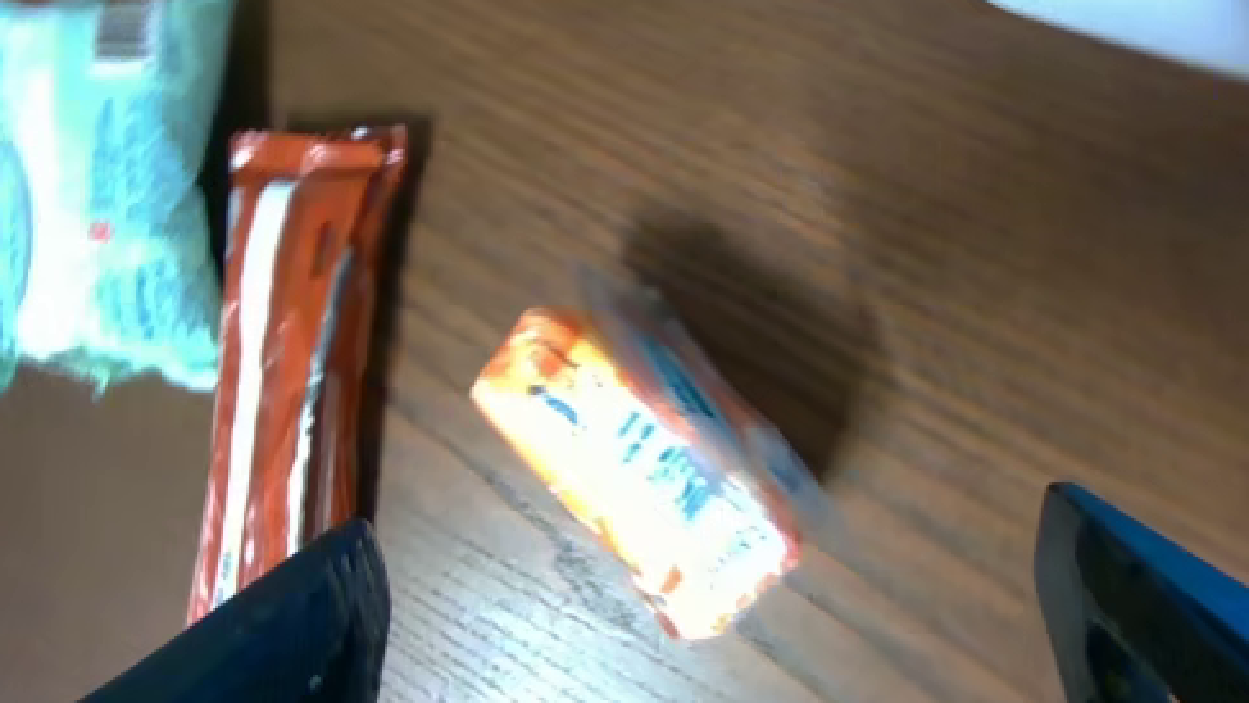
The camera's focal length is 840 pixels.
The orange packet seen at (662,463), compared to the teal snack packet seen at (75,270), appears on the right side in the image.
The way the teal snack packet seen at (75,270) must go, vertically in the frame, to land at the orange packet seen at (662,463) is down.
